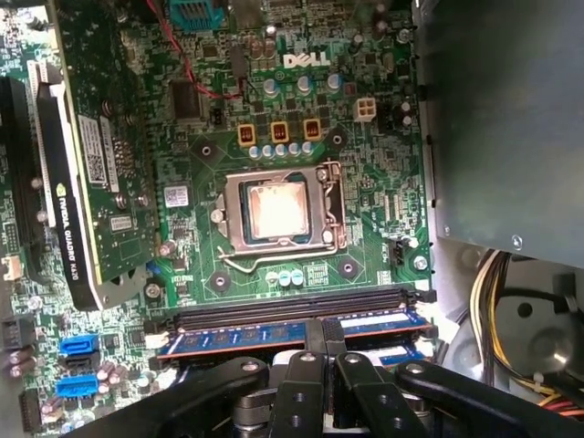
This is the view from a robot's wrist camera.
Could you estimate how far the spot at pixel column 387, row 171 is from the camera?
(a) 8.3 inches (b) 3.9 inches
a
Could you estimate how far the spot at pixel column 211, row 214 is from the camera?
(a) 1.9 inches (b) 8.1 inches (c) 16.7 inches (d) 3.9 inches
b
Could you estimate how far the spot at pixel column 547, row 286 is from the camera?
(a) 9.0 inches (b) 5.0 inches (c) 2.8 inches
a
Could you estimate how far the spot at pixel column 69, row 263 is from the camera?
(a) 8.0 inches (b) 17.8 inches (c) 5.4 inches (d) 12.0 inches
c
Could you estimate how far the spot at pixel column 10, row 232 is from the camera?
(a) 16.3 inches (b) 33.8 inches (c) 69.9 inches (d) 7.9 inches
d
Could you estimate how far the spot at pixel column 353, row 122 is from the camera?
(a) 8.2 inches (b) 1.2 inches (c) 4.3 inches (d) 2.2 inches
a
